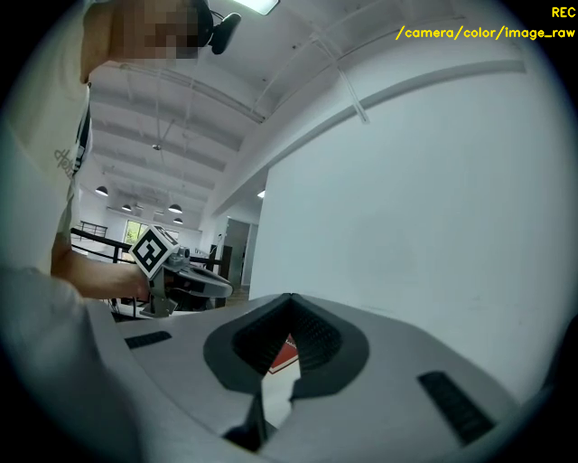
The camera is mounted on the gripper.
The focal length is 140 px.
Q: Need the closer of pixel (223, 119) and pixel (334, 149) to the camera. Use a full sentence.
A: Of pixel (223, 119) and pixel (334, 149), the lower depth value goes to pixel (334, 149).
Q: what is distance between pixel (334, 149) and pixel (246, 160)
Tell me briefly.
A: Straight-line distance, pixel (334, 149) to pixel (246, 160): 166.0 cm.
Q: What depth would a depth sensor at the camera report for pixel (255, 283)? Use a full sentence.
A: From the viewpoint of this photo, pixel (255, 283) is 106.9 cm away.
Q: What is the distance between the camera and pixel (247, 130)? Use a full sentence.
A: The camera depth at pixel (247, 130) is 241.5 cm.
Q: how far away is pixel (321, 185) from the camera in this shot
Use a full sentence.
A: In camera coordinates, pixel (321, 185) has a depth of 76.0 cm.
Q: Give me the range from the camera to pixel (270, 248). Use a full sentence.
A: The distance between the lens and pixel (270, 248) is 101.2 cm.
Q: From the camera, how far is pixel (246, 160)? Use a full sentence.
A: The distance from the camera to pixel (246, 160) is 195.3 cm.
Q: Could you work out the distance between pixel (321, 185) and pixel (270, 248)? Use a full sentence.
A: distance from pixel (321, 185) to pixel (270, 248) is roughly 56.9 cm
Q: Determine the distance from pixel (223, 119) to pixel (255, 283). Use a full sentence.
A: The 3D distance between pixel (223, 119) and pixel (255, 283) comes to 300.0 cm.
